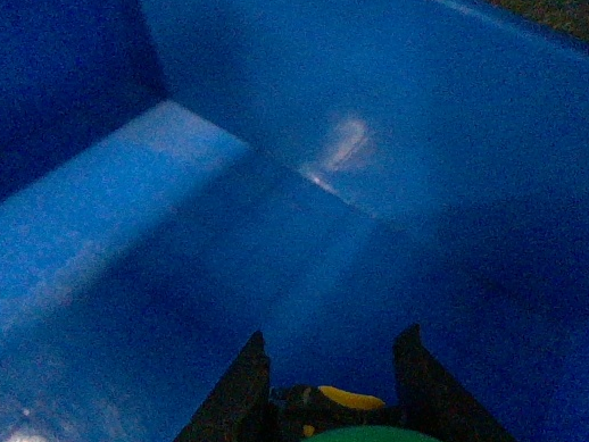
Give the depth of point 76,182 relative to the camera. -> The distance between the lens and point 76,182 is 0.356 meters.
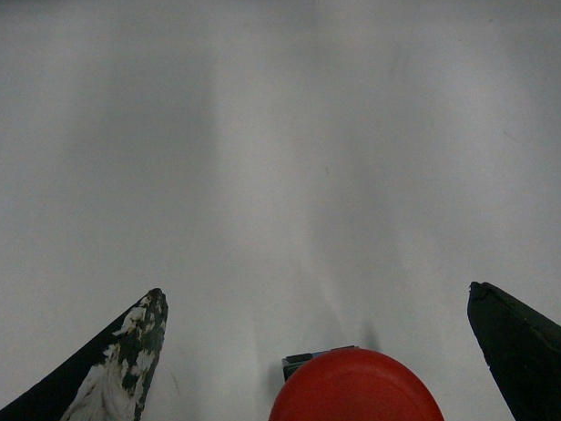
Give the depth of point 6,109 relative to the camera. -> The distance between the lens and point 6,109 is 0.194 meters.
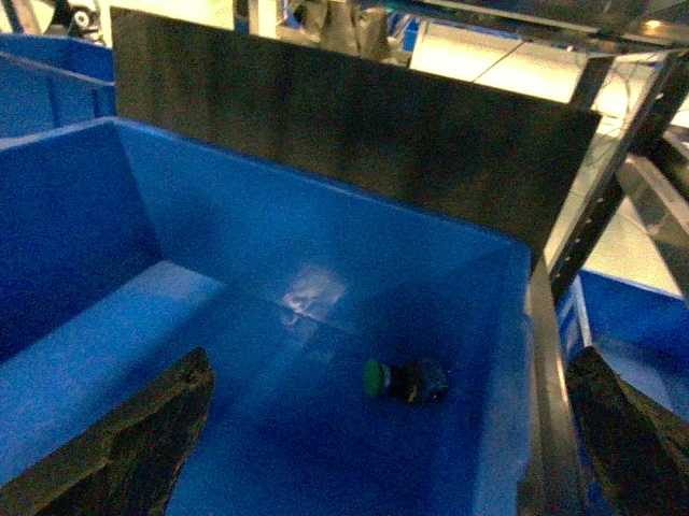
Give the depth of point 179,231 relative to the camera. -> The distance between the lens and point 179,231 is 0.517 meters.
